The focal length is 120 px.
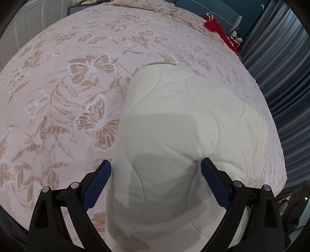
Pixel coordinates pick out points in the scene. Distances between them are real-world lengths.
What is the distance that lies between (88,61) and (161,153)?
0.304 m

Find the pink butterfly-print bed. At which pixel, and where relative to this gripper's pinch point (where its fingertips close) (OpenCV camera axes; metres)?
[77, 58], offset (-0.215, -0.223, 0.111)

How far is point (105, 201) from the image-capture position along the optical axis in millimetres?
140

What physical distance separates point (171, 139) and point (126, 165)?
5.3 centimetres

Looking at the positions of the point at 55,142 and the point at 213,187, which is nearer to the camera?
the point at 213,187

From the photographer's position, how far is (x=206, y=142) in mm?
125

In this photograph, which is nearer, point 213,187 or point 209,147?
point 213,187

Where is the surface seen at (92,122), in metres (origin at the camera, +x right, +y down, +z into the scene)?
(-0.108, -0.006, 0.189)

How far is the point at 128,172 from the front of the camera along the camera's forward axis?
11.1 centimetres

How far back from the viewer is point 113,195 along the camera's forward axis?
10.4cm

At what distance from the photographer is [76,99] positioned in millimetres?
196

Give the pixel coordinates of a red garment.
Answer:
(215, 26)

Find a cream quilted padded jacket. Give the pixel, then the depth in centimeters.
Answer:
(174,135), 12.2 centimeters

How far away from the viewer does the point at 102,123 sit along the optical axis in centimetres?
19.4

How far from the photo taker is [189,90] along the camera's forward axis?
0.154 meters

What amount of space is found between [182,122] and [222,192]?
0.273 feet

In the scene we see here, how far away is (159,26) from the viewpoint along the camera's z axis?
1.764ft

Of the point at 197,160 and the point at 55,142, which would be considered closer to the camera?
the point at 197,160

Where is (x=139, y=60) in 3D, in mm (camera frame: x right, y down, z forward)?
(-43, -190, 306)
